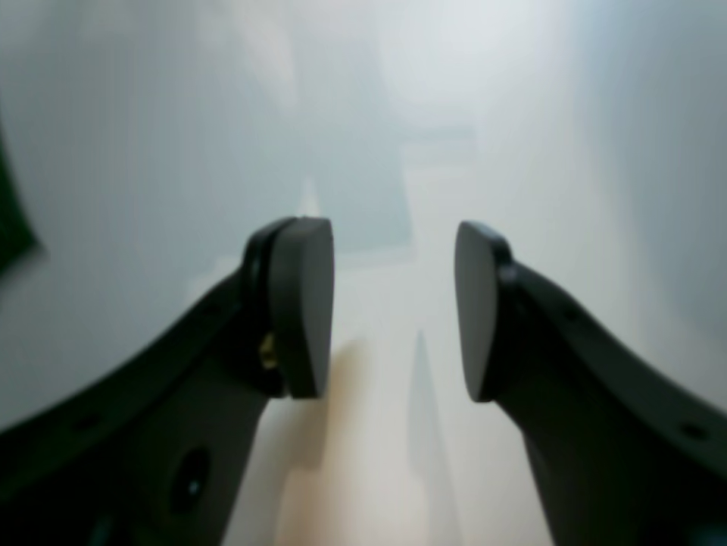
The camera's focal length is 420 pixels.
The spot at (581, 395) is how far from the camera? Report lengths in centimetres. Tell me briefly. The spot at (581, 395) sits about 6.0 cm away.
Tell me how far it is between the spot at (145, 171) and the spot at (581, 395). Report lengths in centimetres. Tell me briefly. It comes to 16.7 cm.
Say how far the spot at (605, 45) is from the spot at (194, 340). Report lengths in centimetres. Tell me briefly. Somewhere around 20.4 cm.
Guess how far the spot at (84, 58) is from the lens. Report lengths in centimetres. Tell me briefly. The camera is 16.3 cm from the spot at (84, 58).
Estimate depth: the spot at (145, 171). Report lengths in centimetres. Tell me briefly. Approximately 16.5 cm.
Can you see whether the spot at (605, 45) or the spot at (194, 340) is farther from the camera? Tell me briefly. The spot at (605, 45) is the farther one.
how far away is the spot at (438, 449) from the camera in this shot
Report lengths in centimetres. Tell me briefly. About 17.5 cm.
